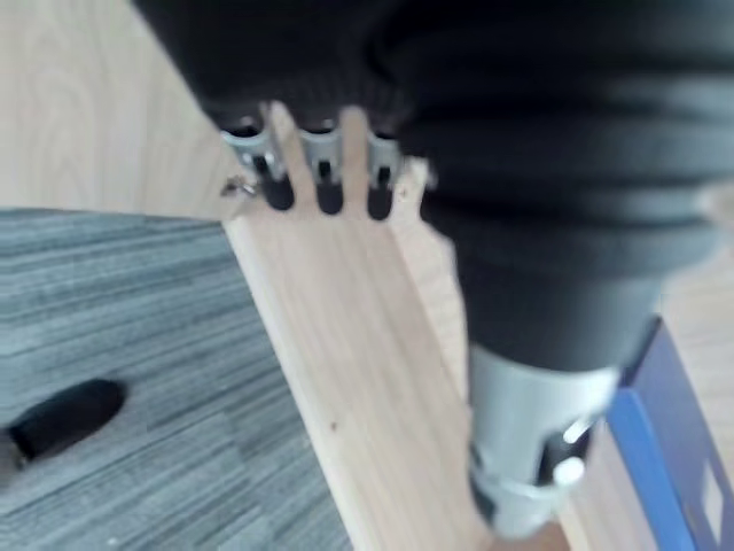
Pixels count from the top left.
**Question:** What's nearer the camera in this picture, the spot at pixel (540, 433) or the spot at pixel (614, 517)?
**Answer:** the spot at pixel (540, 433)

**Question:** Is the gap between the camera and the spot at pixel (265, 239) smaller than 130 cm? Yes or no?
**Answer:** yes

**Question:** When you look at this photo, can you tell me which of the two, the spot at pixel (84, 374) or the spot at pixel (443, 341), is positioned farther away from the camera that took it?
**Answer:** the spot at pixel (443, 341)

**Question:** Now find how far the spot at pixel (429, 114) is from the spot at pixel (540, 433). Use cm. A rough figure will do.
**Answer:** about 5 cm

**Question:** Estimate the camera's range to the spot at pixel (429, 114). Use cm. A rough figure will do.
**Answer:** about 5 cm

